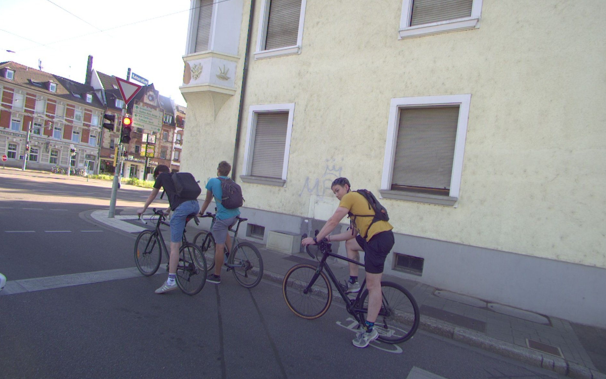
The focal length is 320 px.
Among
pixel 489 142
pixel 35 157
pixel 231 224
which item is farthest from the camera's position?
pixel 35 157

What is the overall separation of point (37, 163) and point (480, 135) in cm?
6020

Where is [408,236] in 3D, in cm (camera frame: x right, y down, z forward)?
(214, 92, 641)

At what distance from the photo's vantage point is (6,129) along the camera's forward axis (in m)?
44.4

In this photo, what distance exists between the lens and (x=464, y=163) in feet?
19.8

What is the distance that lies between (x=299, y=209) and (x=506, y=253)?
14.4ft

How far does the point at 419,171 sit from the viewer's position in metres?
6.62

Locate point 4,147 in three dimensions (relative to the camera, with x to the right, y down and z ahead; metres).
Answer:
(-41.42, -5.60, 44.47)

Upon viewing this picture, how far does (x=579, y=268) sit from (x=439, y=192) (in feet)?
7.96

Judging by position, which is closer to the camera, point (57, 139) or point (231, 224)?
point (231, 224)

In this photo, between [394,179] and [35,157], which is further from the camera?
[35,157]

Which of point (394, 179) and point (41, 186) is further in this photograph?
point (41, 186)

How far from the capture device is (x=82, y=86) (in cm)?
5580

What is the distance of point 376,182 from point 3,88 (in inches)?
2280

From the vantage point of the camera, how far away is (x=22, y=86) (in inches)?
1782

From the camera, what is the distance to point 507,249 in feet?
18.3

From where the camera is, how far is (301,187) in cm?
791

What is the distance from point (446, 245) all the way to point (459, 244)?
0.22 m

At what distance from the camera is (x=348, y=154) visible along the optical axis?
7322mm

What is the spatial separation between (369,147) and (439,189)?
66.5 inches

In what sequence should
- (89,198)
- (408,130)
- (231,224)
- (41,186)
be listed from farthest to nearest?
(41,186) > (89,198) > (408,130) > (231,224)

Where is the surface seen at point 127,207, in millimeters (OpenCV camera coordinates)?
(-7708, 782, 14020)

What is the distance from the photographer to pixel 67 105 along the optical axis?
50.4 meters
